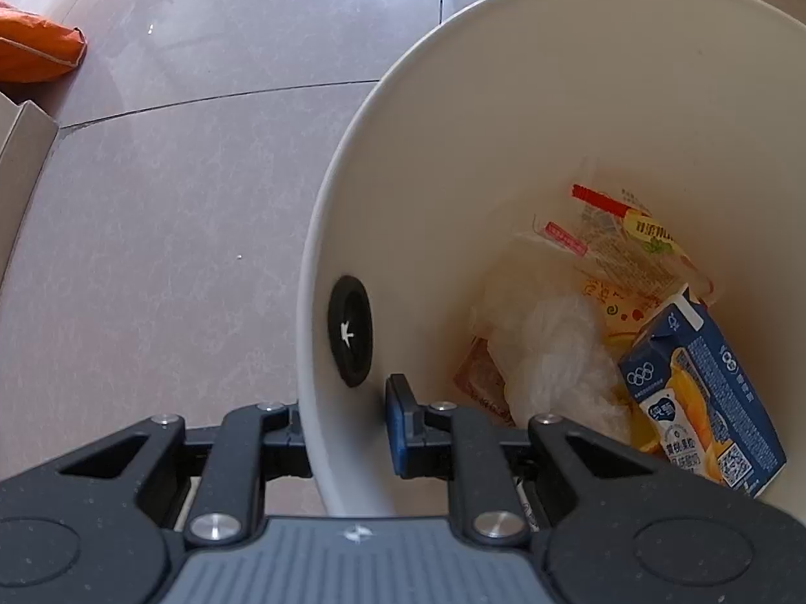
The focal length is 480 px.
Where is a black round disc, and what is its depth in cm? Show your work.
Location: (350, 331)
Edge pixels: (348, 275), (352, 387)
Span in pixels = sqrt((352 - 348)^2 + (387 - 275)^2) = 112 px
Actual span ≈ 3.1 cm
Distance = focal length * actual span / span in pixels = 480 * 3.1 / 112 = 13.3 cm
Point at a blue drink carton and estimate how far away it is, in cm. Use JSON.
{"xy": [698, 398], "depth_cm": 18.2}
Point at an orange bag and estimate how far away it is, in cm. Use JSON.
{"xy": [14, 43], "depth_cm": 53.8}
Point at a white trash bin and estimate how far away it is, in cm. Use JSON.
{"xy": [556, 30], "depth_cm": 15.4}
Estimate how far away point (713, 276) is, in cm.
21.7
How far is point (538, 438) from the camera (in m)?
0.086
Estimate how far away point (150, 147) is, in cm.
54.0
